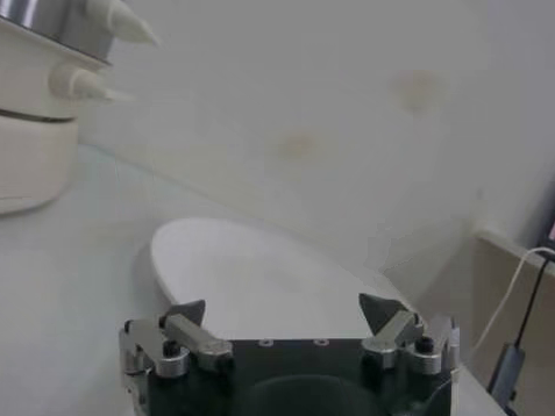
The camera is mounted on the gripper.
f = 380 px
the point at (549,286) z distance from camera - 779 millimeters
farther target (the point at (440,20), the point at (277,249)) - the point at (440,20)
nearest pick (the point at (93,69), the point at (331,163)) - the point at (93,69)
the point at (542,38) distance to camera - 694 millimeters
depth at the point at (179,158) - 658 millimeters
